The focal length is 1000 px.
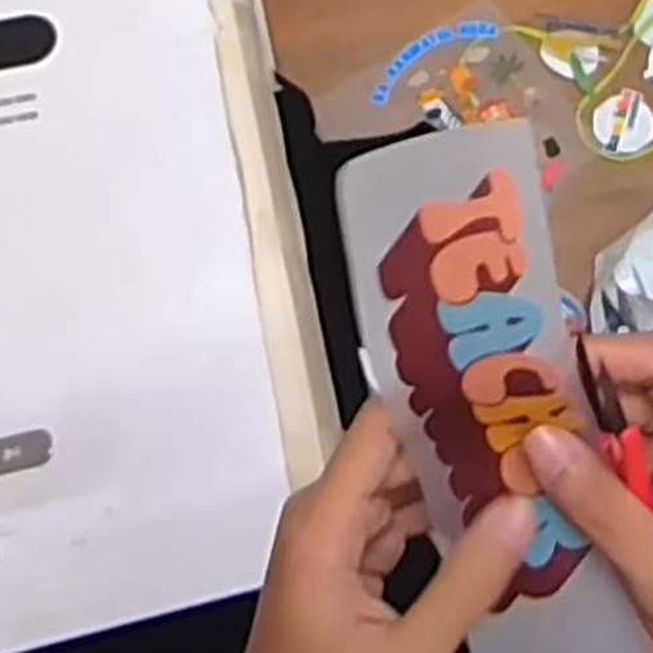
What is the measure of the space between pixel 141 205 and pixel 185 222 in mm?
35

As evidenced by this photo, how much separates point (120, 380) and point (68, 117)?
20.1cm

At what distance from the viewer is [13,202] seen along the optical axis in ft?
2.44

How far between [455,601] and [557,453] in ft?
0.18

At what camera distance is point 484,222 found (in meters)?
0.29

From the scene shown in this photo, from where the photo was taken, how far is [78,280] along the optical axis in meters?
0.72

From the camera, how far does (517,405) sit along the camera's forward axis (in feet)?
1.02

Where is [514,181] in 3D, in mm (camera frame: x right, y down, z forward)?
(56, -43, 289)

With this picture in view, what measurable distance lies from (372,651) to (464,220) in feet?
0.44

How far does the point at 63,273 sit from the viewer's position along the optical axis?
72.5 cm

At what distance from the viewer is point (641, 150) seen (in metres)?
0.90

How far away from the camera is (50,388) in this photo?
28.14 inches

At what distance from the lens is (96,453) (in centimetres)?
70.8

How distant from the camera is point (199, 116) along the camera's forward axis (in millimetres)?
741

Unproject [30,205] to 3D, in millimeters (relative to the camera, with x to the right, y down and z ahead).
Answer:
(-205, -88, 740)

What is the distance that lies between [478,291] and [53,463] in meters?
0.48

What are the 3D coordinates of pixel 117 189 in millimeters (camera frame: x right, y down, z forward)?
(-144, -99, 729)
